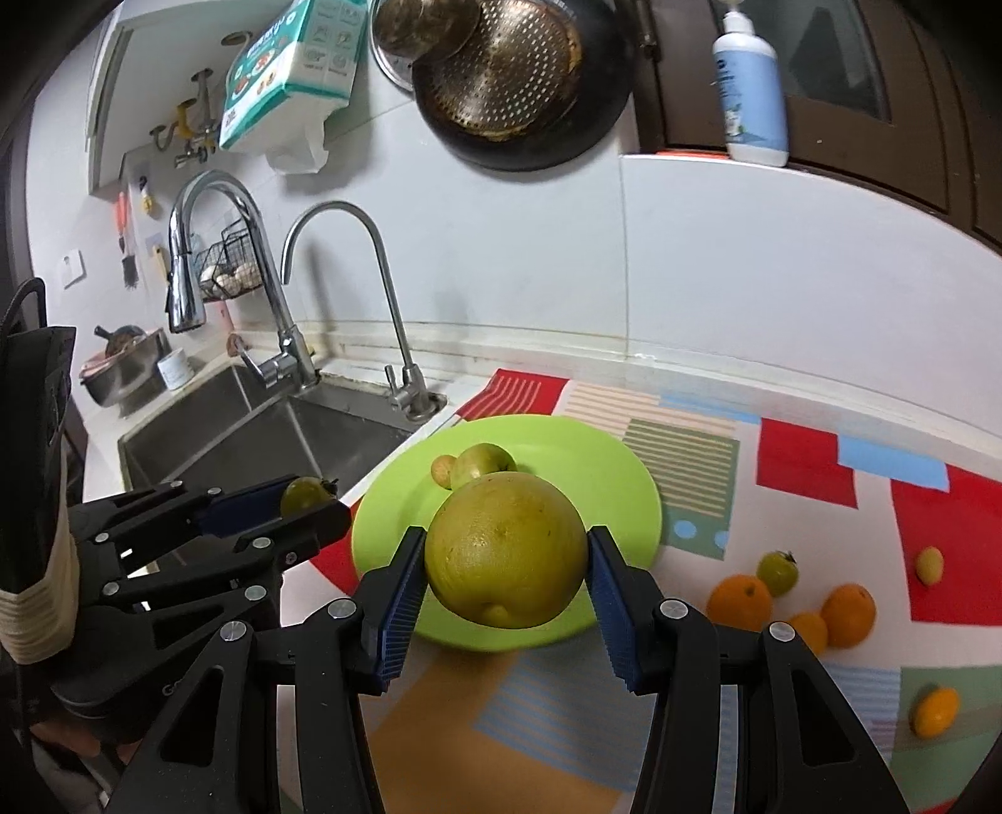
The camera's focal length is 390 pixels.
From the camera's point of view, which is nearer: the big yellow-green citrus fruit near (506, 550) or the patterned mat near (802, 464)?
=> big yellow-green citrus fruit
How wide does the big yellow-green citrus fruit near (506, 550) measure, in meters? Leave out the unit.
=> 0.045
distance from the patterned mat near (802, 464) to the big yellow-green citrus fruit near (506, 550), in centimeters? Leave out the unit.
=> 31.7
